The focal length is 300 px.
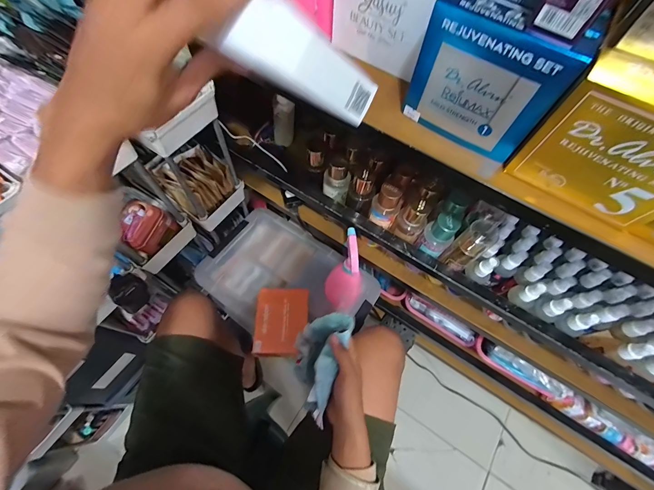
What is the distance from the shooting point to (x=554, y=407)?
76.7 centimetres

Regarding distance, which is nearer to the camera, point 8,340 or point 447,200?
point 8,340

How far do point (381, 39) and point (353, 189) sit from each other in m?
0.244

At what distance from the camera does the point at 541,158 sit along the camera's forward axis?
0.964 ft

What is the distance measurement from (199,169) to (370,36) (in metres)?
0.446

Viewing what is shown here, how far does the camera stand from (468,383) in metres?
1.085

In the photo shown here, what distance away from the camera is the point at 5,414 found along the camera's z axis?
0.737 feet

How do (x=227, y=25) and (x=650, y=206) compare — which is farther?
(x=650, y=206)

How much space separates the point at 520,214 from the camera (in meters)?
0.332

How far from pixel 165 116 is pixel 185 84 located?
1.07 inches

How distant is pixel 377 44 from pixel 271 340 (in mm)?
538

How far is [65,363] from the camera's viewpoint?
28.7 cm

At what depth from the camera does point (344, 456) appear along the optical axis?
1.294 feet

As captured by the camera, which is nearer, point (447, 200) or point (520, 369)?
point (447, 200)

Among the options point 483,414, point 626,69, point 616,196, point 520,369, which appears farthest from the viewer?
point 483,414

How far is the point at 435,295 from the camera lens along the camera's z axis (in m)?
0.626

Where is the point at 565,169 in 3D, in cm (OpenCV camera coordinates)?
(23.1, -7.3, 28.9)

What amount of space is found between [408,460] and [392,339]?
0.887m

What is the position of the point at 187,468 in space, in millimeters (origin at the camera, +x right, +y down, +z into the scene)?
(-169, 271, 360)

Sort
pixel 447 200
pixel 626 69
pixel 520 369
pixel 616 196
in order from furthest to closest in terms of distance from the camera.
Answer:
pixel 520 369 → pixel 447 200 → pixel 616 196 → pixel 626 69

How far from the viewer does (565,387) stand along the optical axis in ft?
2.007

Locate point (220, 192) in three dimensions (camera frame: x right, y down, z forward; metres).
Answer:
(-0.247, -0.122, 0.689)

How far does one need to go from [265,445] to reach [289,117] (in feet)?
2.158
